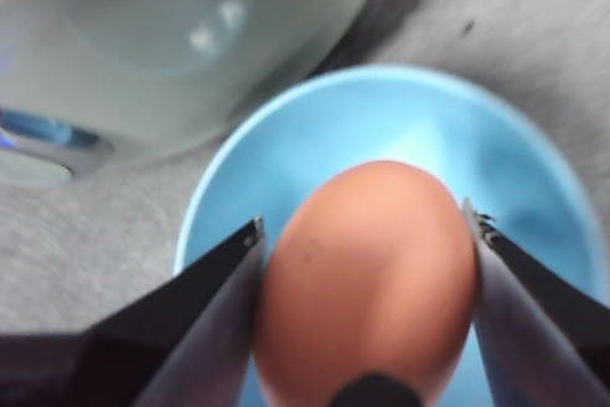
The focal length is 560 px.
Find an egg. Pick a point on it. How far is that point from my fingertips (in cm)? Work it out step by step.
Where the fingertips would meet: at (366, 231), depth ≈ 13.4 cm
Egg: at (370, 286), depth ≈ 9.7 cm
Ahead = object depth - fingertip depth = 9.7 - 13.4 = -3.7 cm
Right of the fingertips ≈ 0.1 cm
Down from the fingertips ≈ 0.2 cm
Straight-line distance = sqrt(ahead^2 + right^2 + down^2) = sqrt((-3.7)^2 + 0.1^2 + 0.2^2) = 3.7 cm
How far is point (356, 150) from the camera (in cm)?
19.9
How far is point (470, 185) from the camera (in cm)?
18.6
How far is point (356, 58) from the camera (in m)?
0.229
